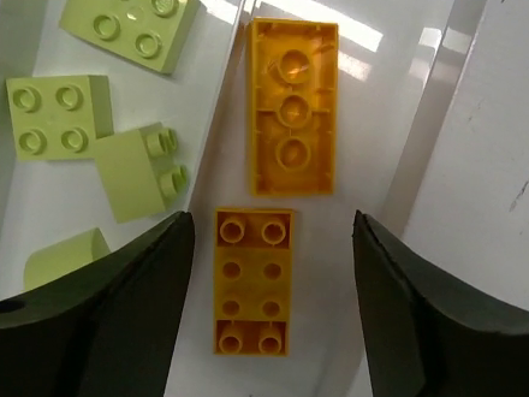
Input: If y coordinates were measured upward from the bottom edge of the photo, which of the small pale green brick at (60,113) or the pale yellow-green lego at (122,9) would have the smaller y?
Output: The small pale green brick
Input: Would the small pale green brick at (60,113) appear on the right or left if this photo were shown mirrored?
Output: Right
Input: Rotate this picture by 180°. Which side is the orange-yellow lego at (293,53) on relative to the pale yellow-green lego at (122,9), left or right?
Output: Left
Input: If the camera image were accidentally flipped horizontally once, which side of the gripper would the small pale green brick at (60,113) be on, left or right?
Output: Right
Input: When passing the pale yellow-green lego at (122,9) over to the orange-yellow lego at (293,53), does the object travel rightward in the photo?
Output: Yes
